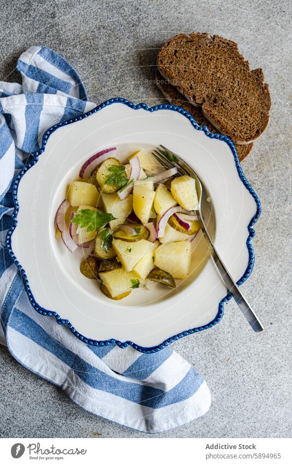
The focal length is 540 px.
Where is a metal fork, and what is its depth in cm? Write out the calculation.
Position in the image: (219, 263)
Opposite edges: (162, 145), (256, 331)
Size in the image = sqrt((256 - 162)**2 + (331 - 145)**2) = 208 px
Real size ~ 20.1 cm
Depth = focal length * real size / size in the image = 540 * 20.1 / 208 = 52.2 cm
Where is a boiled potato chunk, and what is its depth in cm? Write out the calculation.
Position in the image: (119, 281)
Opposite edges: (101, 280), (143, 283)
Size in the image = sqrt((143 - 101)**2 + (283 - 280)**2) = 42 px
Real size ~ 4.1 cm
Depth = focal length * real size / size in the image = 540 * 4.1 / 42 = 52.7 cm
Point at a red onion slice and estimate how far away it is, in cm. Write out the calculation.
Position in the image: (131, 178)
Opposite edges: (121, 200), (138, 158)
Size in the image = sqrt((138 - 121)**2 + (200 - 158)**2) = 45 px
Real size ~ 4.3 cm
Depth = focal length * real size / size in the image = 540 * 4.3 / 45 = 51.6 cm
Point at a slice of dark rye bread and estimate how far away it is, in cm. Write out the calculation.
Position in the image: (218, 84)
Opposite edges: (172, 38), (264, 128)
Size in the image = sqrt((264 - 172)**2 + (128 - 38)**2) = 129 px
Real size ~ 13.1 cm
Depth = focal length * real size / size in the image = 540 * 13.1 / 129 = 54.8 cm
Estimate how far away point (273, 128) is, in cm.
57.1
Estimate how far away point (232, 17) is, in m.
0.568
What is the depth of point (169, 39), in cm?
56.0
